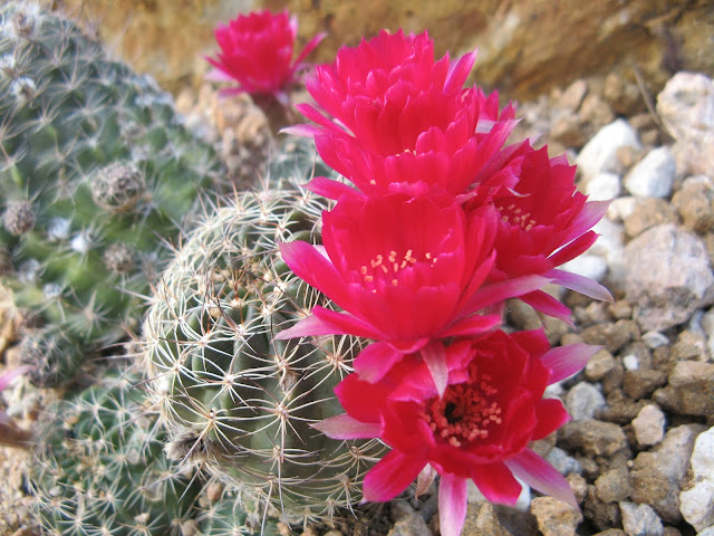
How wide is the open bloom seen at x=401, y=275, for grasping purposes? Use centimeters. Answer in JSON.
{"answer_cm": 4.0}

From end to end, how long is the globular cactus seen at x=250, y=367? Use centimeters. Answer in JSON.
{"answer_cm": 6.3}

What's the depth to the open bloom seen at x=401, y=275? Use centimeters. Answer in JSON.
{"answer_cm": 15.2}

Judging by the image, how wide do you think the flower center seen at x=464, y=411 is? Use centimeters. Answer in JSON.
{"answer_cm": 1.3}

For this image, determine the depth of the flower center seen at x=464, y=411. Use centimeters. Answer in JSON.
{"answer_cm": 16.4}

